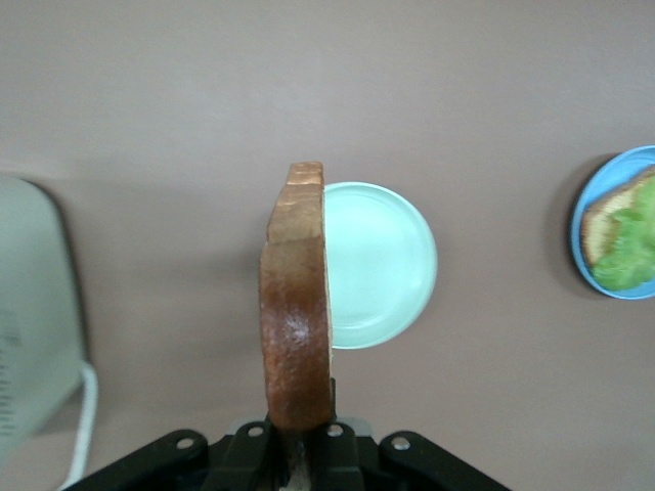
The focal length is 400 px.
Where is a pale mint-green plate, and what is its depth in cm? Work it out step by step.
Pixel: (384, 262)
Edges: (378, 185), (386, 341)
Size in the image = √((386 − 378)² + (341 − 185)²) = 156 px
True size ≈ 19.3 cm
Distance = focal length × true size / size in the image = 400 × 19.3 / 156 = 49.5 cm
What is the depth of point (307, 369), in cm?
10.3
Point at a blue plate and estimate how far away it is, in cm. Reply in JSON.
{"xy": [579, 256], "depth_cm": 49.0}
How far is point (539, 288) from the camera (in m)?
0.526
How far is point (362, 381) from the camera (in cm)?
51.8
